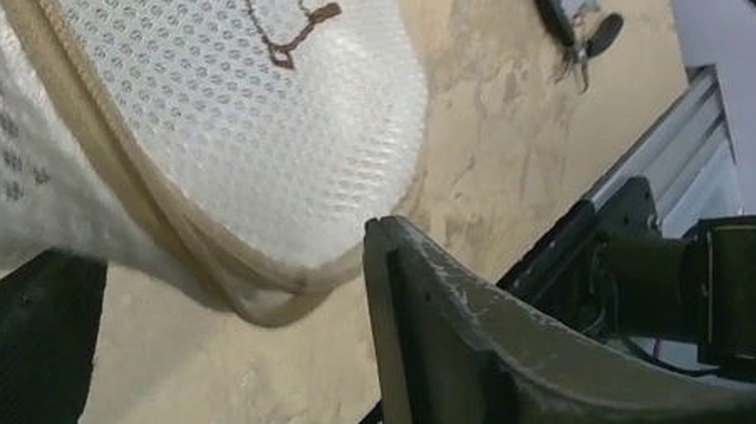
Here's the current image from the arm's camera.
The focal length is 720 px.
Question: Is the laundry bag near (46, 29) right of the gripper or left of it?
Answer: left

